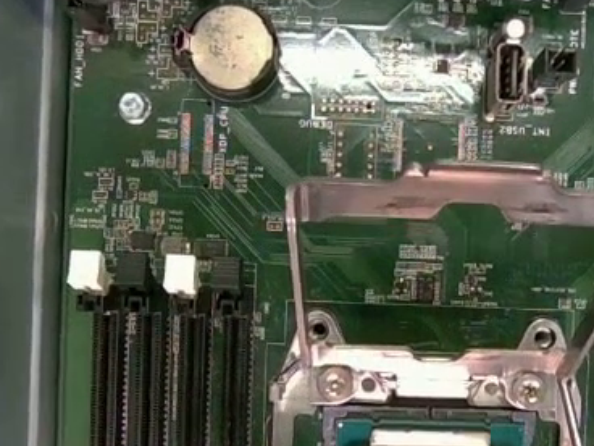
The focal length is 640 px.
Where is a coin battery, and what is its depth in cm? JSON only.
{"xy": [228, 52], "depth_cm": 15.0}
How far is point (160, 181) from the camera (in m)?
0.15
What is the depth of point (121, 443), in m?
0.15
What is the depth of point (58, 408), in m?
0.15
